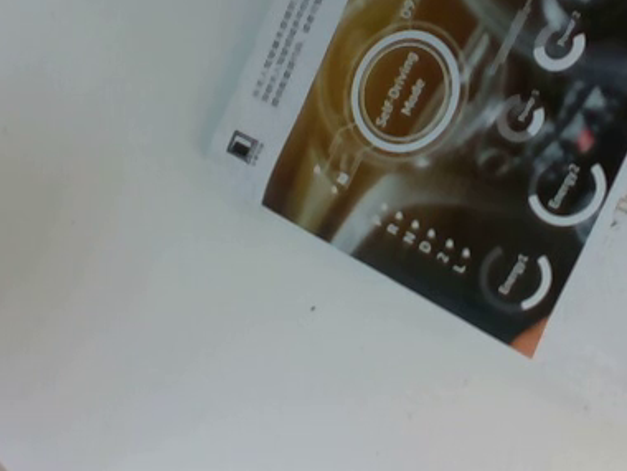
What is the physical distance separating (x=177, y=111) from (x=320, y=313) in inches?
4.02

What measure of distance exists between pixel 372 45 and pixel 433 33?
23mm

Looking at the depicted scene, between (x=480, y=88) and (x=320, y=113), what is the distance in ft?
0.193

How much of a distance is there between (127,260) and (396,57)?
0.137 metres

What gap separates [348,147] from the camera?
31.3 cm

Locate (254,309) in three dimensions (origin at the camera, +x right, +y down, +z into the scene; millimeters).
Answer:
(-20, 25, 340)

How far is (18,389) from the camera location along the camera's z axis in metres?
0.411

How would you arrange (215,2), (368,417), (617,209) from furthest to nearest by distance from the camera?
1. (215,2)
2. (368,417)
3. (617,209)

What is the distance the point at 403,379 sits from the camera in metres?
0.300

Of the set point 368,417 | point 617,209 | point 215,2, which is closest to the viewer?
point 617,209

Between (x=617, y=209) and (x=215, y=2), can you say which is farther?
(x=215, y=2)

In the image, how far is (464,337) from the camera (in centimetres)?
28.8

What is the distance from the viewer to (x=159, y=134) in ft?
1.241

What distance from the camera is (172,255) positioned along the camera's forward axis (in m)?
0.367

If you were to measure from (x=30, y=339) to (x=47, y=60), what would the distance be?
11.5 cm

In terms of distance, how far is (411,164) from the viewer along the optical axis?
298 millimetres

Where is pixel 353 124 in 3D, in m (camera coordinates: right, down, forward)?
(0.013, -0.035, 0.313)

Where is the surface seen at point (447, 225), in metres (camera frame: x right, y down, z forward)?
(0.039, -0.003, 0.288)

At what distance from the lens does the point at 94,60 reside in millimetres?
406

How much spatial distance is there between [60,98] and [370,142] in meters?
0.164

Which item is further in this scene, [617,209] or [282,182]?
[282,182]

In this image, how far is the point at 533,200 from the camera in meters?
0.272

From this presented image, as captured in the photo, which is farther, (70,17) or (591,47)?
(70,17)
